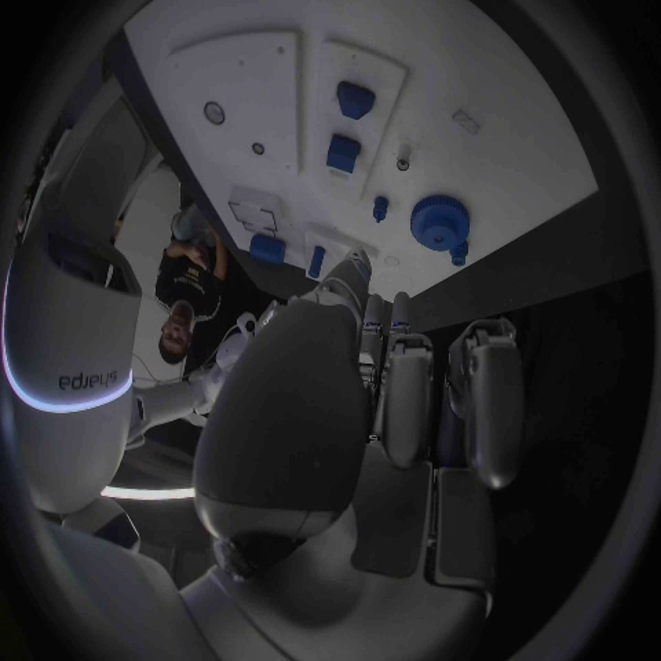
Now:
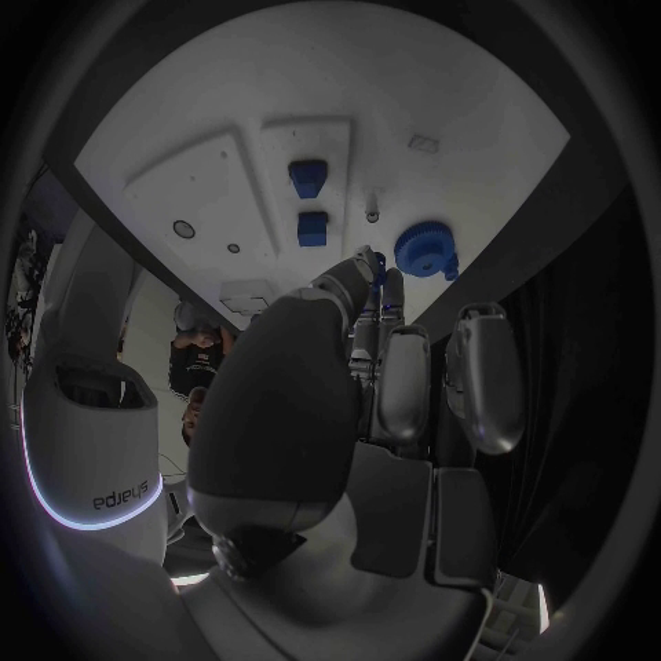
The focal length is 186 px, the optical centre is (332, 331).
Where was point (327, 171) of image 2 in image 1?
[373, 104]
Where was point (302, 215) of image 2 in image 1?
[336, 137]
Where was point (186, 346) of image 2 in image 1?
[178, 256]
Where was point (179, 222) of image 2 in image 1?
[212, 104]
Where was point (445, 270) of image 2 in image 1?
[453, 252]
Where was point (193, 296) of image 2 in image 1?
[200, 195]
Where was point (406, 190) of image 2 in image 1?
[439, 157]
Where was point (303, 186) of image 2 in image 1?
[347, 108]
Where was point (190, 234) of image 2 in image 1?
[219, 120]
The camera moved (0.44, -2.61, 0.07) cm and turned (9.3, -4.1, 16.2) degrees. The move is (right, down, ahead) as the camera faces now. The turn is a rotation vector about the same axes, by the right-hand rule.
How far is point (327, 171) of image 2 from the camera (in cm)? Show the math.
In image 1: (373, 104)
Lens distortion: too large to triangulate
Depth by eye ≈ 10.3 cm
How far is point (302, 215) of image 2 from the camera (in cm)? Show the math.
In image 1: (336, 137)
Lens distortion: too large to triangulate
Depth by eye ≈ 13.2 cm
